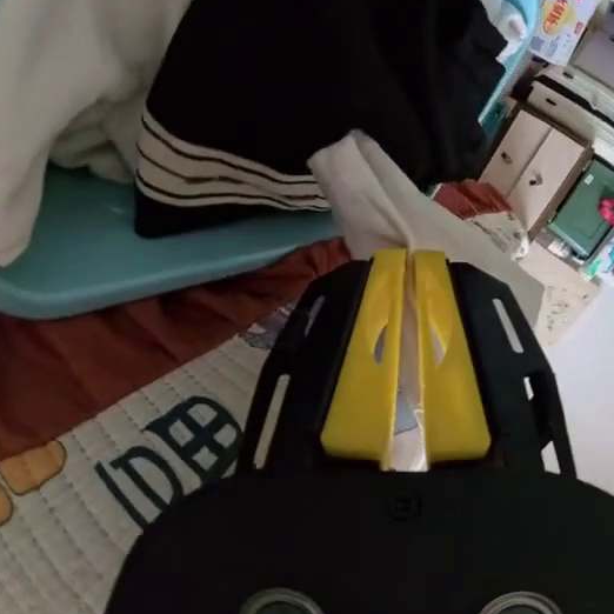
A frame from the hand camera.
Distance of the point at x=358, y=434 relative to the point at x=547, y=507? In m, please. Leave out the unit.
0.04
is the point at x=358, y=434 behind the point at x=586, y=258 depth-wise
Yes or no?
no
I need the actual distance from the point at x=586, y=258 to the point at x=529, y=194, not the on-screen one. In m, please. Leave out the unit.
0.50
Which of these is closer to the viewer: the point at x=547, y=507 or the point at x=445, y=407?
point at x=547, y=507
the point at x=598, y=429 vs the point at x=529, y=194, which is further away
point at x=598, y=429
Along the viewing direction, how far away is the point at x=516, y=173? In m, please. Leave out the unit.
1.24
